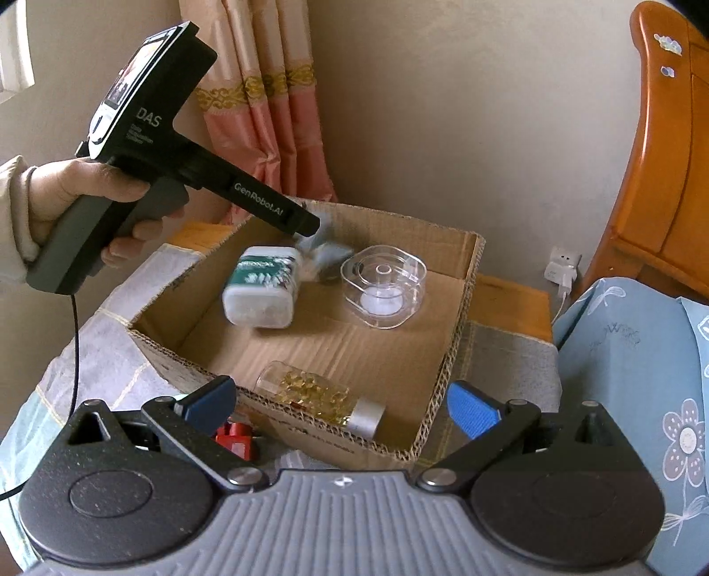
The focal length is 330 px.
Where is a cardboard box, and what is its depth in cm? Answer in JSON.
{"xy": [399, 368], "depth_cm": 27.7}
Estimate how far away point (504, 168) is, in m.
0.687
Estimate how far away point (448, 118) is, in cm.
67.9
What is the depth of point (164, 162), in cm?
14.1
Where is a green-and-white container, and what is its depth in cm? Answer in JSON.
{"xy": [259, 294], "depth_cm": 28.9}
